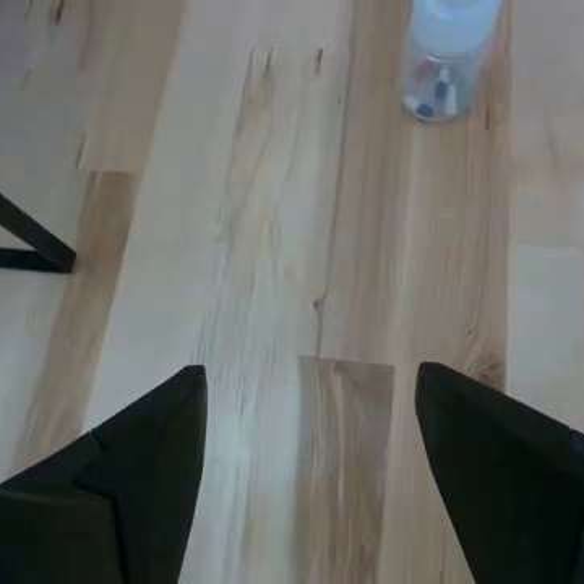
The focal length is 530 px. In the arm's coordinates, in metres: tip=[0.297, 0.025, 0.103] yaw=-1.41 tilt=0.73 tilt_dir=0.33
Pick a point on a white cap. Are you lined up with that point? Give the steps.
White cap: pixel (450, 23)
Where the gripper would land if lowered straight down: (330, 443)
Offset right in the image ≈ 0.055 m
Offset up in the image ≈ 0.150 m
Image right, in the arm's axes = (cos(yaw), sin(yaw)) = (cos(-1.41), sin(-1.41)) = (0.160, -0.987)
Image up, in the arm's axes = (-sin(yaw), cos(yaw)) = (0.987, 0.160)
Move = offset right × image right + offset up × image up = 0.055 × (0.160, -0.987) + 0.150 × (0.987, 0.160) = (0.157, -0.030) m
Goal = tip + move = (0.297, 0.025) + (0.157, -0.030) = (0.454, -0.005) m
Length of the move = √(0.157² + (-0.030)²) = 0.160 m
Lined up (within 0.02 m)? 0.160 ≥ 0.02, so no
